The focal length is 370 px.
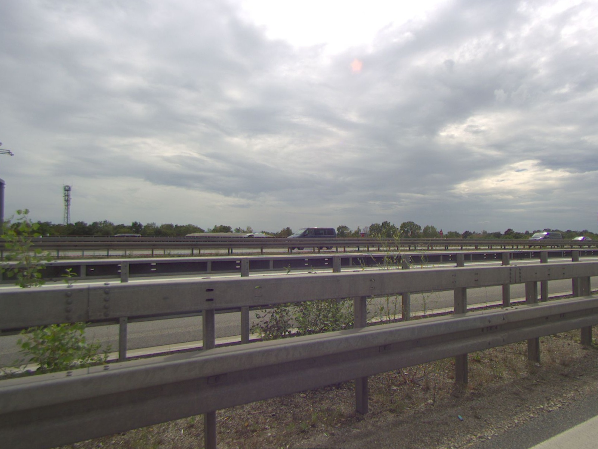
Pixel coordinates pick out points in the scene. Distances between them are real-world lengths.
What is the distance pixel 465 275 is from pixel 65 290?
811 centimetres

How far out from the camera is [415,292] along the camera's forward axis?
388cm

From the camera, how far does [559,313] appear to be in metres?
4.08

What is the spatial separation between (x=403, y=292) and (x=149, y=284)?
7.24 m

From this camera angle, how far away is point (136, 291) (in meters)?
8.18

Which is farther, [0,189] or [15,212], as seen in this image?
[0,189]

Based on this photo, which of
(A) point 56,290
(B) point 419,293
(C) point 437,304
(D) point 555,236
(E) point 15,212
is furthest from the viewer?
(D) point 555,236

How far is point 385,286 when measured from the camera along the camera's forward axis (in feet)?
10.1

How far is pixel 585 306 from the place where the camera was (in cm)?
437

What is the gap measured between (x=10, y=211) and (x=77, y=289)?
5.93 meters

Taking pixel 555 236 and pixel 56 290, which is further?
pixel 555 236

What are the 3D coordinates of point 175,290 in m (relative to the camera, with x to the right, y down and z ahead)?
(-2.72, 1.40, 8.21)

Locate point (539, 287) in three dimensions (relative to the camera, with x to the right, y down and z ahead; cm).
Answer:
(504, 127, 753)

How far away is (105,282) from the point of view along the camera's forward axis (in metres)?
3.87

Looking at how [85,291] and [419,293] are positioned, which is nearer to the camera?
[419,293]

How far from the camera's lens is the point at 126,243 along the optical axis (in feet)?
60.7

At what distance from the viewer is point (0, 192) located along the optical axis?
43.8 m

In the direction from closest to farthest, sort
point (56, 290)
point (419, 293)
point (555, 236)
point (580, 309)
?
point (419, 293)
point (580, 309)
point (56, 290)
point (555, 236)

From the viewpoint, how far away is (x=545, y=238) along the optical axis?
36308 millimetres

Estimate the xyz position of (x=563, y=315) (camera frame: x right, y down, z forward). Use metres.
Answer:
(2.94, 0.97, 3.97)

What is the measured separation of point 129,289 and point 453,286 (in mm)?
7293

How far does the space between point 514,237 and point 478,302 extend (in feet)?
105

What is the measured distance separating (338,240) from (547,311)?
20298 mm
